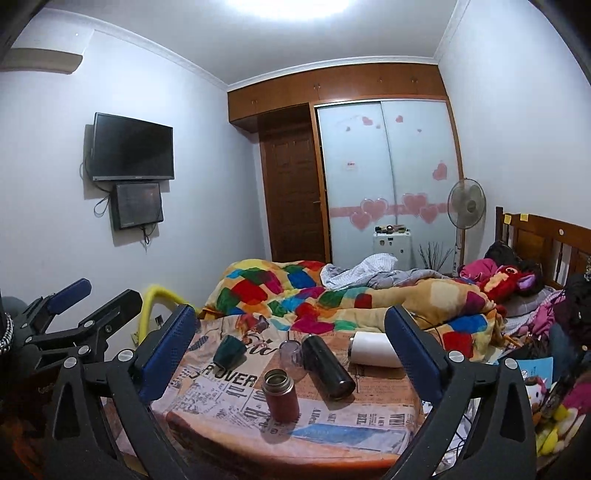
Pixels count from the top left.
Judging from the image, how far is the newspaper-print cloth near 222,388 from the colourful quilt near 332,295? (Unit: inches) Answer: 27.7 inches
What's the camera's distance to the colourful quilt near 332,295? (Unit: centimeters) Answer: 105.4 centimeters
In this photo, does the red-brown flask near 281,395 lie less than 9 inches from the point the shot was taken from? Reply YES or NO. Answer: NO
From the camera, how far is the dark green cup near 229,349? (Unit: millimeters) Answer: 551 millimeters
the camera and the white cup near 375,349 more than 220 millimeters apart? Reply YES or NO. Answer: YES
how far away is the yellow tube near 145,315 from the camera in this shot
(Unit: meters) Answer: 1.263 meters
